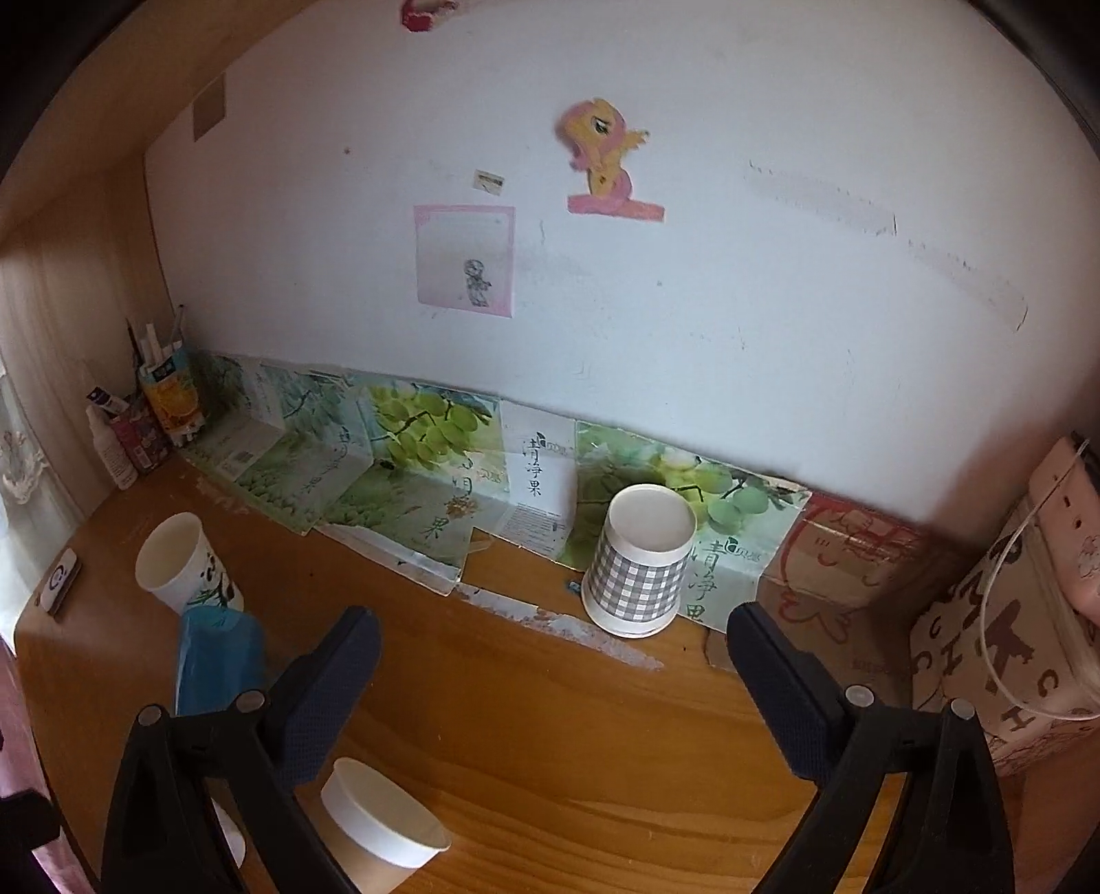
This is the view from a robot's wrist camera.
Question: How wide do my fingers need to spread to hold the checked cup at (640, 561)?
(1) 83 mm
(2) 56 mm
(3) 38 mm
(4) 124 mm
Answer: 2

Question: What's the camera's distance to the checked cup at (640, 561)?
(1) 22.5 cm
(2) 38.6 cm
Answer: 1

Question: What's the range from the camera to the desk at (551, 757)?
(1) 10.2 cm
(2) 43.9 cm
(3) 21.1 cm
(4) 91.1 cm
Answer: 3

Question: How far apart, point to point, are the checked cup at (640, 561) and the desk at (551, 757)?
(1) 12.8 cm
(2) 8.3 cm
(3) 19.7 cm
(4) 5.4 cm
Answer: 1

